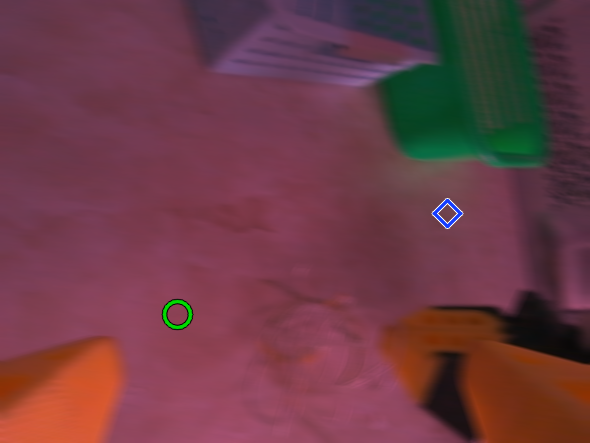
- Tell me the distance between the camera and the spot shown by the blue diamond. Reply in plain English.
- Somewhere near 46.6 cm.
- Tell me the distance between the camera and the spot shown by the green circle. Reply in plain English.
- The depth is 21.4 cm.
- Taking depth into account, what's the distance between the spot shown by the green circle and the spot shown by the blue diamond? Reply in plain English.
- ~37.5 cm
